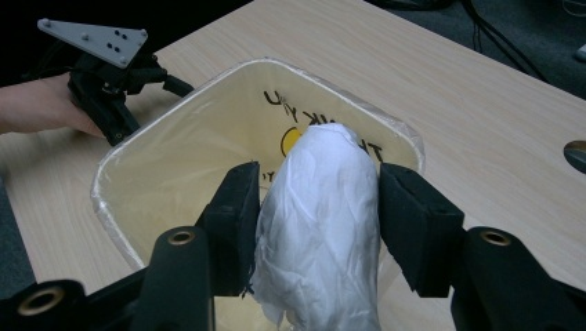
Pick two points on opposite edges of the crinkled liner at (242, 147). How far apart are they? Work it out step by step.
Physical size ≈ 18.1 cm
Opposite edges: (91, 199), (370, 105)
Size in pixels = √((370 - 91)² + (199 - 105)²) = 294 px
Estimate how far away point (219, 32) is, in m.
0.513
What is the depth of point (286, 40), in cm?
48.2
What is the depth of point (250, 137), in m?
0.285
